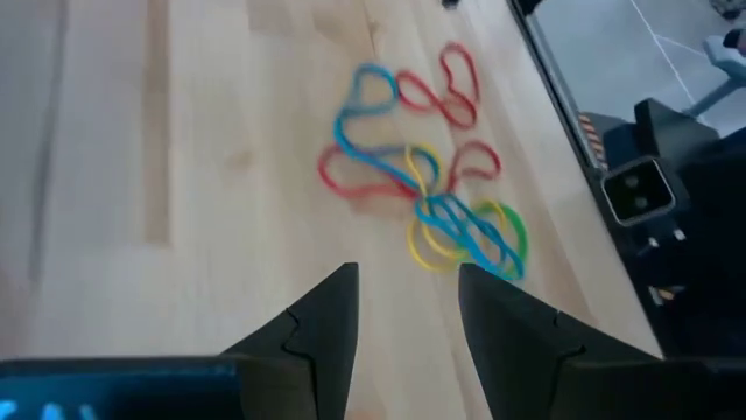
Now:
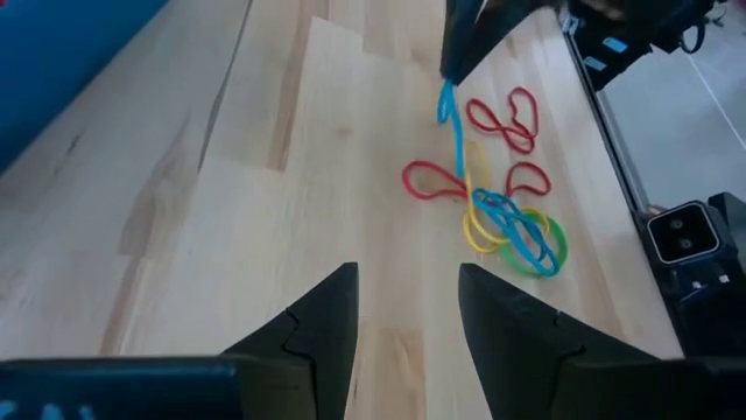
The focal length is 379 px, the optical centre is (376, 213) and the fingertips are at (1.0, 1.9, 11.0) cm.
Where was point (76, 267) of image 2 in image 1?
out of view
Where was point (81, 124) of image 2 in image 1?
out of view
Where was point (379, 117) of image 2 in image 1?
[287, 124]
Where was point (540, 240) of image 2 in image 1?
[498, 241]
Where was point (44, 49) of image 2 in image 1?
out of view
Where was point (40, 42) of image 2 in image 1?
out of view
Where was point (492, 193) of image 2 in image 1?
[437, 196]
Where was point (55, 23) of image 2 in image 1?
out of view
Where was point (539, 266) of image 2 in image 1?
[502, 273]
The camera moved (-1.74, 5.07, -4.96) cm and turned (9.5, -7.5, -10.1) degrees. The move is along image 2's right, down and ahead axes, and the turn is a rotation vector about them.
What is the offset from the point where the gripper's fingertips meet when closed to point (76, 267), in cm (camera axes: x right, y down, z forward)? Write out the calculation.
Match in image 1: out of view, so can't triangulate
Estimated depth ~ 15.7 cm
Right of the camera ~ -12.6 cm
Down from the camera ~ 2.3 cm
Offset = (right, down, depth) - fingertips = (-12.6, 2.3, 15.7) - (1.0, 1.9, 11.0) = (-13.6, 0.4, 4.7) cm
Between the fingers? no
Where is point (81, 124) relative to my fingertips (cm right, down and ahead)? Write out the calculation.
Match in image 1: out of view, so can't triangulate
Estimated depth ~ 18.4 cm
Right of the camera ~ -14.5 cm
Down from the camera ~ -4.4 cm
Offset = (right, down, depth) - fingertips = (-14.5, -4.4, 18.4) - (1.0, 1.9, 11.0) = (-15.5, -6.3, 7.4) cm
Between the fingers? no
